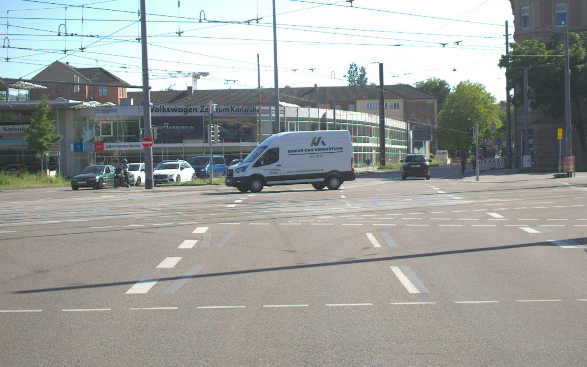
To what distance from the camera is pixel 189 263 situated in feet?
51.7

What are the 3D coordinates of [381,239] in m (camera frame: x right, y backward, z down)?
(1.70, -19.70, 1.11)

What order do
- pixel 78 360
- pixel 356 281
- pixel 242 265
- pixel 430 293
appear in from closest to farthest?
pixel 78 360, pixel 430 293, pixel 356 281, pixel 242 265

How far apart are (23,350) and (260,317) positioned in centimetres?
256

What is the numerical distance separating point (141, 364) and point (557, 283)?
7206mm

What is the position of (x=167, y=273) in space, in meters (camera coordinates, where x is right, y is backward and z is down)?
(-1.72, -14.51, 1.29)

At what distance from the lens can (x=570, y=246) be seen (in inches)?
730

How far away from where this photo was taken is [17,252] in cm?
1734

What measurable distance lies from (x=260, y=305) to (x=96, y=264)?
16.5 feet

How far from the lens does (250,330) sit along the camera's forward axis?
967 cm

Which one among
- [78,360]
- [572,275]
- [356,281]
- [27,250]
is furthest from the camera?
[27,250]

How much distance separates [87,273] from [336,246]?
209 inches

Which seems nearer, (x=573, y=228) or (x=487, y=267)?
(x=487, y=267)

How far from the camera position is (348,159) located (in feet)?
158

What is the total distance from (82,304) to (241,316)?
2.13 meters

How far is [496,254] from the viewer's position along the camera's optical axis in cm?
1713

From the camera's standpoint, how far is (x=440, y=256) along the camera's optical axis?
54.9 feet

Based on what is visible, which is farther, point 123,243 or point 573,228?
point 573,228

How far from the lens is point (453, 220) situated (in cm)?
2445

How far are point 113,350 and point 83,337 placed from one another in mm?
832

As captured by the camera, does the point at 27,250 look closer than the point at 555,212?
Yes

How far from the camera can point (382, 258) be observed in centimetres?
1644

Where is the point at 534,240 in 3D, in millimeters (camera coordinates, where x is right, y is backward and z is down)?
(4481, -19343, 1114)
